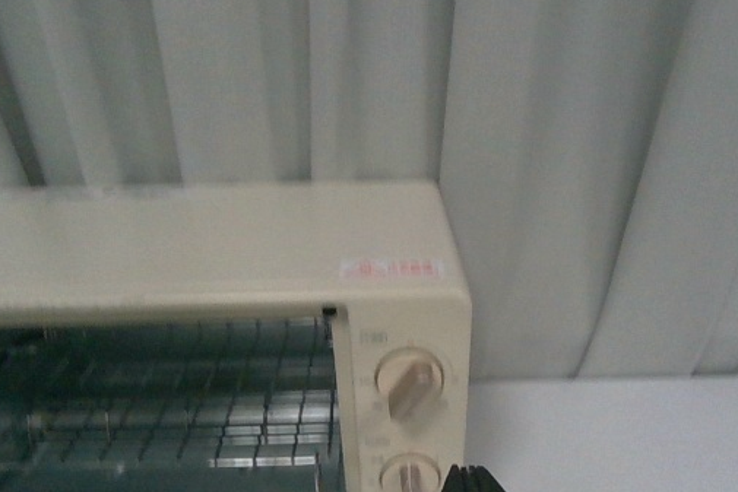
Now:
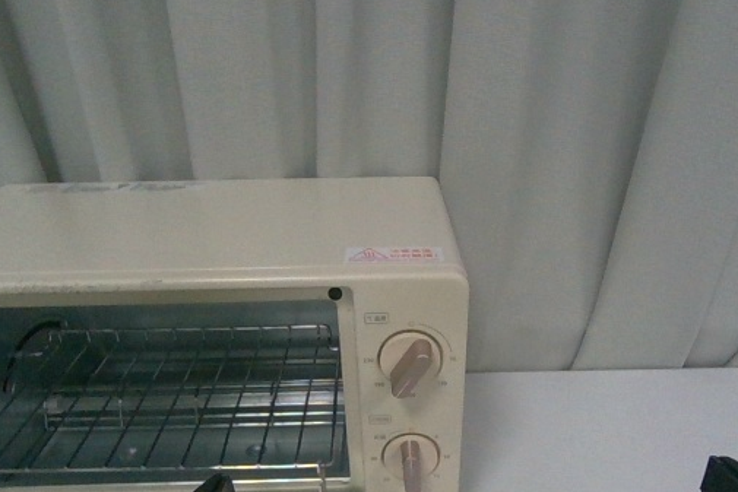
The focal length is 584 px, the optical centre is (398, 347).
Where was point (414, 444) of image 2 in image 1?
[414, 469]
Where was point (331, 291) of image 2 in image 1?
[324, 308]
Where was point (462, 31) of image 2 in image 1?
[464, 28]
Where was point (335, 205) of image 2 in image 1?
[330, 212]
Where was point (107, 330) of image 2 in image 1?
[94, 340]
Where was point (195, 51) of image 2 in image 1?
[182, 49]
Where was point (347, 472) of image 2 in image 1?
[343, 491]
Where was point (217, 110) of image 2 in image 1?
[206, 111]
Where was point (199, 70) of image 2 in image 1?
[187, 69]
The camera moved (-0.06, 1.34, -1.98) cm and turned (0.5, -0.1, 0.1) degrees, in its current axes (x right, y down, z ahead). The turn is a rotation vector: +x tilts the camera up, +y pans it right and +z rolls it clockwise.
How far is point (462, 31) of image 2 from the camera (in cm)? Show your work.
Match in image 1: (464, 28)
Lens distortion: small
With the camera's turn undone = (464, 28) rotated by (-0.5, 0.1, -0.1) degrees = (464, 34)
Disparity in y = 34 − 31 = 3 px, too small to triangulate
Estimated depth ≈ 40.4 cm
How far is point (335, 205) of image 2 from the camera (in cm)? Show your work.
Match in image 1: (330, 212)
Lens distortion: small
With the camera's turn undone = (330, 212) rotated by (-0.5, 0.1, -0.1) degrees = (331, 218)
Disparity in y = 218 − 205 = 13 px
Pixels from centre = 218 − 347 = -129 px
Depth = (focal length × move down − pixels from centre × move ahead) / disparity = (584 × 1.34 − (-129) × (-1.98)) / 13 = (782.56 − 255.42) / 13 = 527.14 / 13 = 40.5 cm
